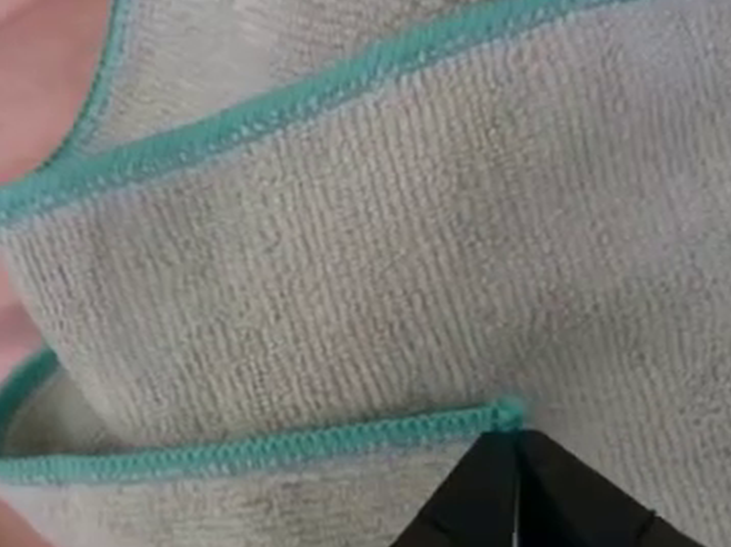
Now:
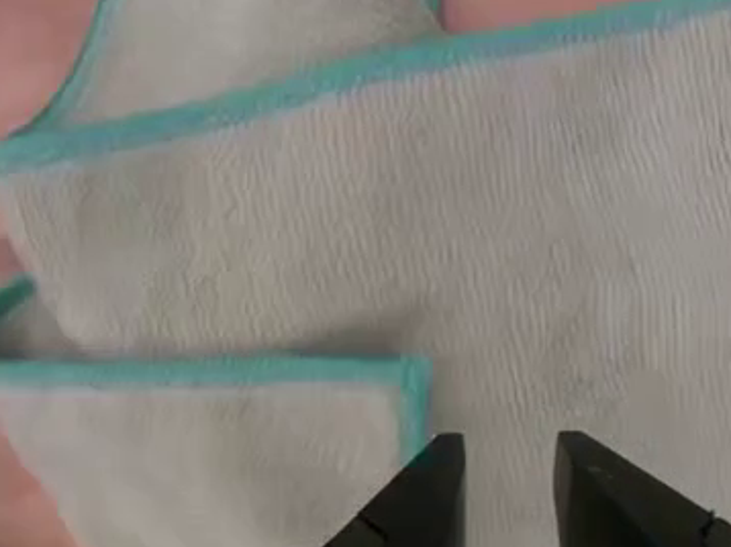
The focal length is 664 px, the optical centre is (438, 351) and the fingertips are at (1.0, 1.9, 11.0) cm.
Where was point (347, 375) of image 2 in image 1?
[419, 433]
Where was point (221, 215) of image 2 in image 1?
[263, 249]
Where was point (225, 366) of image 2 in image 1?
[272, 442]
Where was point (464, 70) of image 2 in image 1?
[559, 25]
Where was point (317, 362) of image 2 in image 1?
[384, 423]
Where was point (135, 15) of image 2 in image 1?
[152, 20]
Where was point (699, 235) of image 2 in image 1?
out of view
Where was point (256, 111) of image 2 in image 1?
[295, 112]
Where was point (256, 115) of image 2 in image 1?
[296, 118]
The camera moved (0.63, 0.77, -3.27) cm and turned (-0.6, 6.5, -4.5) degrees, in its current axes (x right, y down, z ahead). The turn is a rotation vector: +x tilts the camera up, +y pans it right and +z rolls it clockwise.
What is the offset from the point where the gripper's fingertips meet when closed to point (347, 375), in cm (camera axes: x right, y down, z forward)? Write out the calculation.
Match in image 1: (419, 433)
Lens distortion: small
Corrected for the turn = (419, 433) rotated by (0.6, -6.5, 4.5) degrees = (337, 422)
Shift in y = 422 - 375 = 47 px
Pixels from centre = 422 - 351 = 71 px
Depth = (focal length * move down - pixels from centre * move ahead) / shift = (664 * 0.77 - 71 * (-3.27)) / 47 = (511.28 - (-232.17)) / 47 = 743.45 / 47 = 15.8 cm
Right of the camera = (x - centre x) * depth / focal length = (347 - 438) * 15.8 / 664 = -2.2 cm
Down from the camera = (y - centre y) * depth / focal length = (375 - 351) * 15.8 / 664 = 0.6 cm
From the fingertips = (right, down, depth) - fingertips = (-2.2, 0.6, 15.8) - (1.0, 1.9, 11.0) = (-3.2, -1.3, 4.8) cm
Between the fingers? no
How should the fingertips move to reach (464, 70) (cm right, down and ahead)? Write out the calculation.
Match in image 1: (559, 25)
Lens distortion: small
Corrected for the turn = (559, 25) rotated by (0.6, -6.5, 4.5) degrees = (508, 29)
Shift in x = 508 - 464 = 44 px
Pixels from centre = 508 - 438 = 70 px
Depth = (focal length * move right - pixels from centre * move ahead) / shift = (664 * 0.63 - 70 * (-3.27)) / 44 = (418.32 - (-228.9)) / 44 = 647.22 / 44 = 14.7 cm
Right of the camera = (x - centre x) * depth / focal length = (464 - 438) * 14.7 / 664 = 0.6 cm
Down from the camera = (y - centre y) * depth / focal length = (70 - 351) * 14.7 / 664 = -6.2 cm
From the fingertips = (right, down, depth) - fingertips = (0.6, -6.2, 14.7) - (1.0, 1.9, 11.0) = (-0.4, -8.1, 3.7) cm
Between the fingers? no
